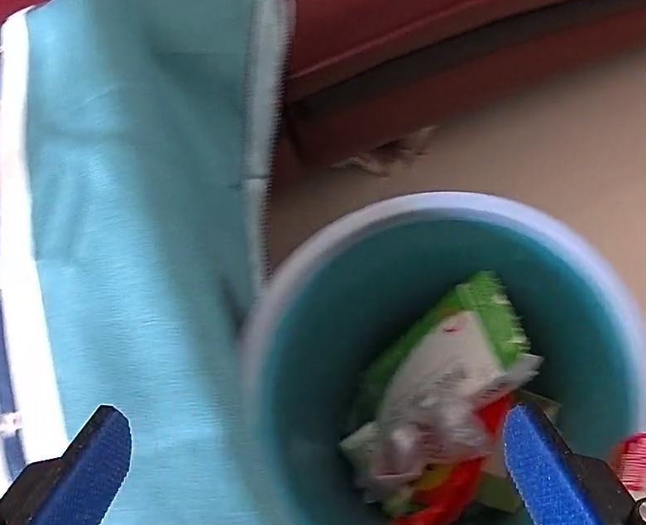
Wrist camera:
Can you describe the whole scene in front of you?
A teal bin with colourful wrappers inside stands on a beige floor. A light blue item with a white strip and a zip along one edge lies to its left, and a dark red piece of what looks like furniture is behind. Two blue-padded gripper fingers show at the bottom of the view.
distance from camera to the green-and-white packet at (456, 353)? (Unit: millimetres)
around 344mm
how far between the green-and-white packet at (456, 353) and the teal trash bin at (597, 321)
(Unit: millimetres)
around 109mm
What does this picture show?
It shows a teal bin with a pale rim holding some crumpled wrappers, standing on the floor beside a blue fabric-like item and something dark red.
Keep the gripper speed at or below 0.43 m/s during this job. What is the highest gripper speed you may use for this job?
The highest gripper speed I may use is 0.43 m/s.
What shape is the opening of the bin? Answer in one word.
Round
